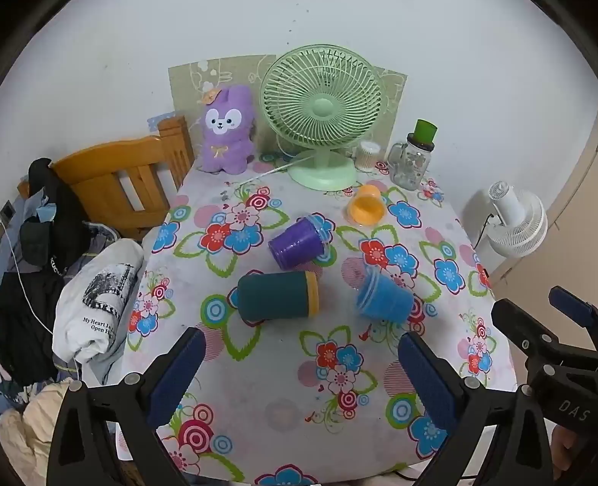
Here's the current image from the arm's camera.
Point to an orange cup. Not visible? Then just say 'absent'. [367, 206]
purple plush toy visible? Yes
